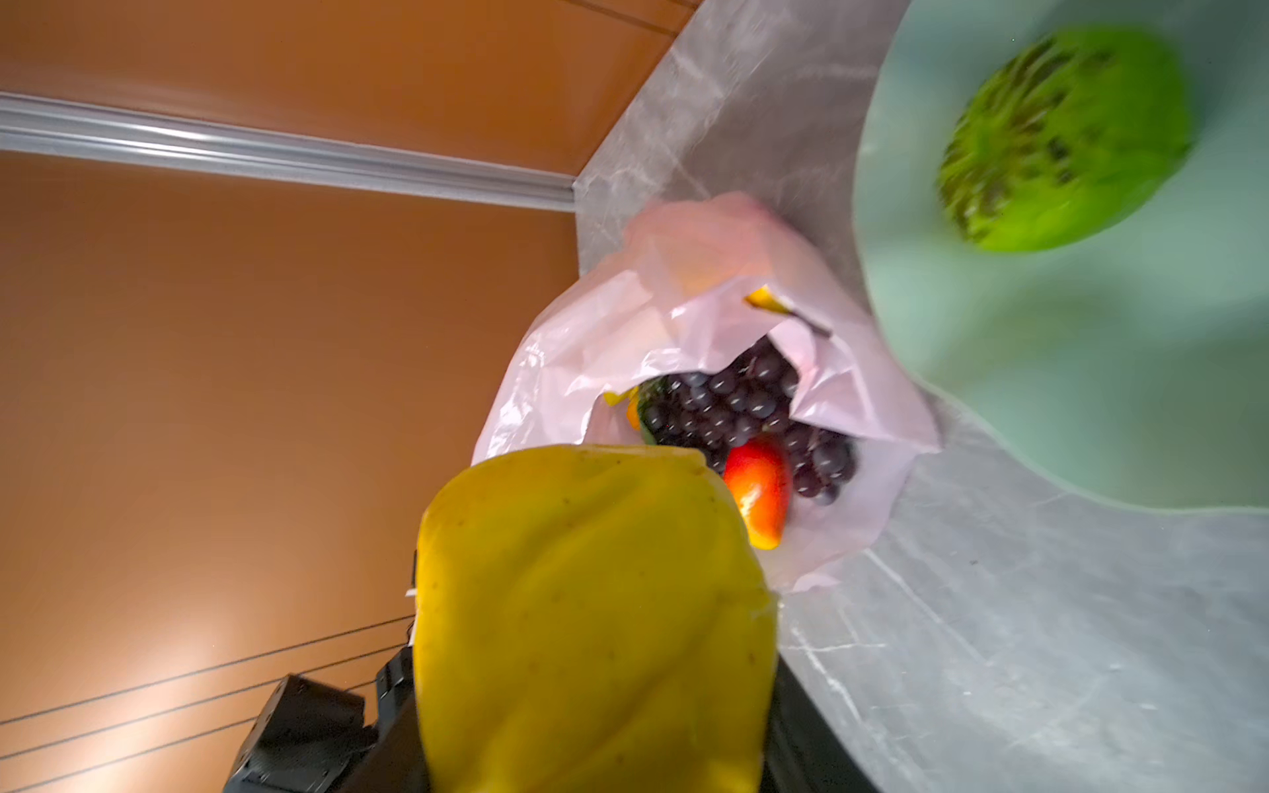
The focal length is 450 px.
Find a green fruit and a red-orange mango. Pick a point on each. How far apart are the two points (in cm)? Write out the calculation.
Green fruit: at (1058, 137), depth: about 14.5 cm
Red-orange mango: at (759, 491), depth: about 32.5 cm
Difference across the image: about 15.4 cm
Depth difference = 32.5 - 14.5 = 18.0 cm
Total distance = sqrt(difference across the image^2 + depth difference^2) = sqrt(15.4^2 + 18.0^2) = 23.7 cm
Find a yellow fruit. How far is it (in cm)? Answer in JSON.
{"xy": [590, 618], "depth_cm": 6.4}
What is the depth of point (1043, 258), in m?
0.20
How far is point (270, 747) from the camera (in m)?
0.28
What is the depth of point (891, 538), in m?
0.27
